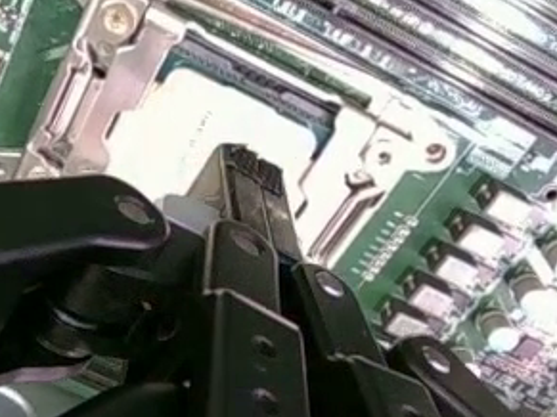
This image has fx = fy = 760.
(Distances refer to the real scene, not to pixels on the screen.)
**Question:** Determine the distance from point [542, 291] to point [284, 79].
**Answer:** 8.8 centimetres

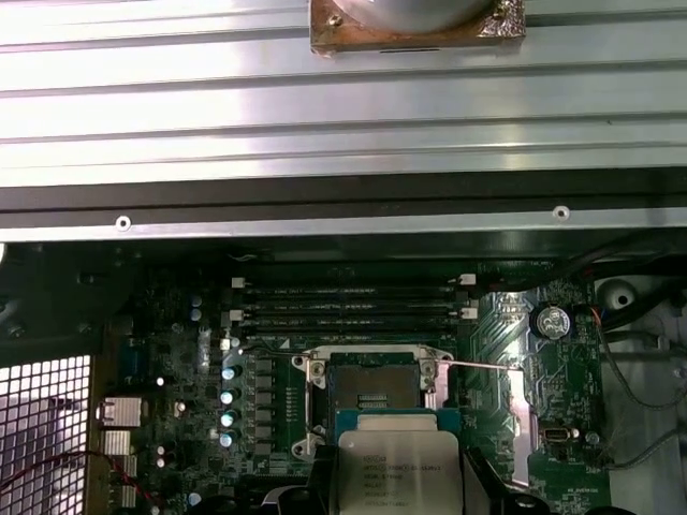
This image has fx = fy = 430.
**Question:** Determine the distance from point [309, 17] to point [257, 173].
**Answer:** 12.5 centimetres

